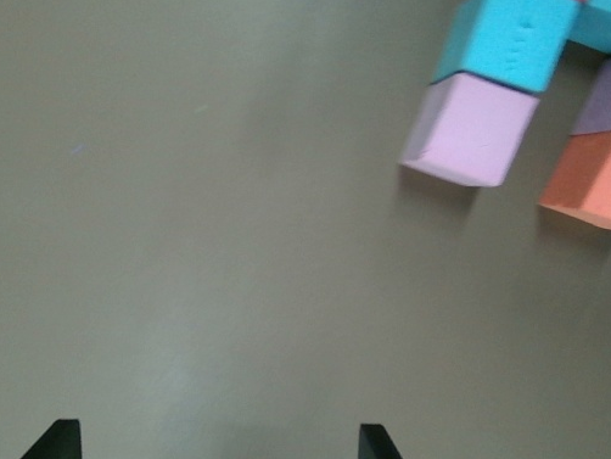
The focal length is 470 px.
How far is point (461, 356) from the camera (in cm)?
42.5
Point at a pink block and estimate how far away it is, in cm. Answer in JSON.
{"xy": [472, 119], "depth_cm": 32.6}
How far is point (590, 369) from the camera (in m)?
0.42
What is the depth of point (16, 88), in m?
0.39
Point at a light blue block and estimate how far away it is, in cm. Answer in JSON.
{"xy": [510, 28], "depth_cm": 31.4}
